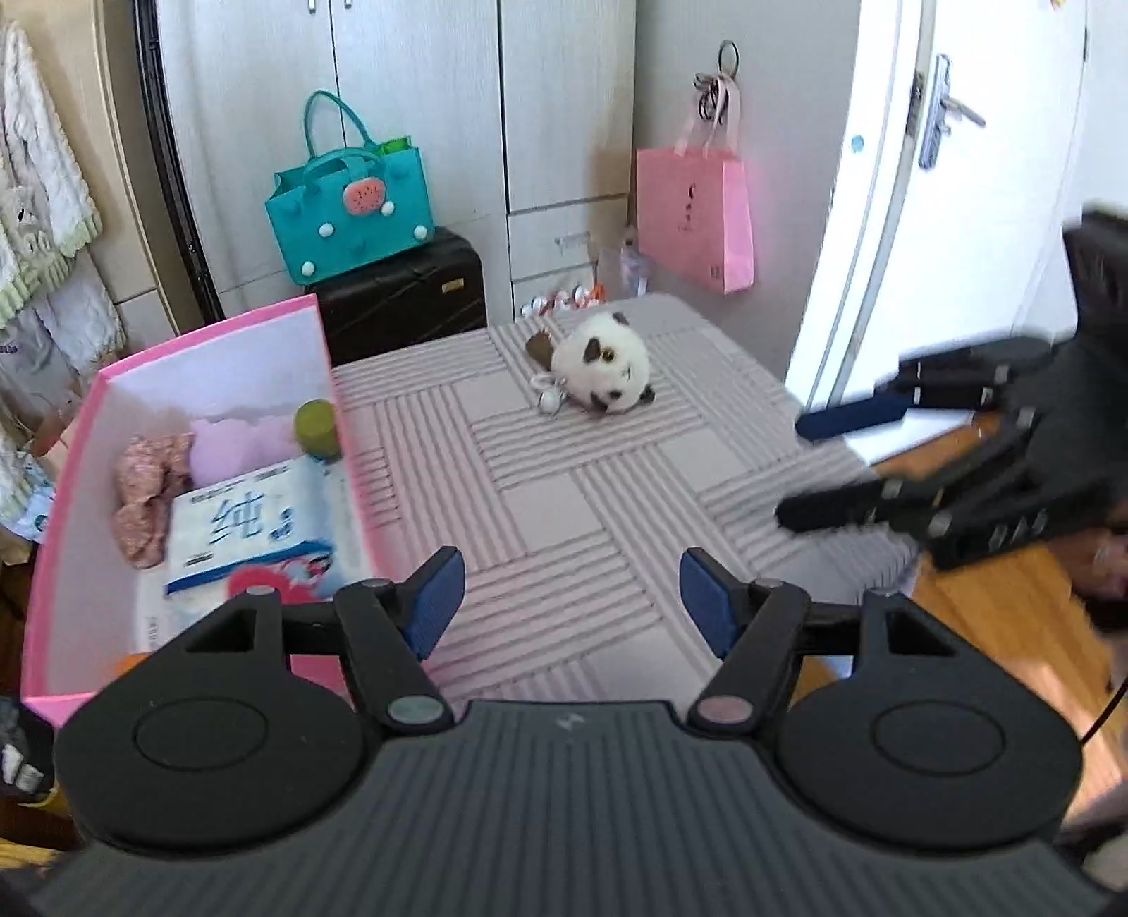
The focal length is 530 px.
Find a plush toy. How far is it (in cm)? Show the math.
Pixel: (601, 364)
Opposite edges: (578, 327), (604, 413)
Apparent size = sqrt((604 - 578)^2 + (413 - 327)^2) = 90 px
Real size ≈ 7.1 cm
Distance = focal length * real size / apparent size = 530 * 7.1 / 90 = 41.8 cm
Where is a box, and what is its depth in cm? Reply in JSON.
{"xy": [264, 361], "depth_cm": 37.0}
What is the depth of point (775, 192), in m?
0.833
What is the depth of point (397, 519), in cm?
34.7
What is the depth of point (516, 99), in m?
1.000
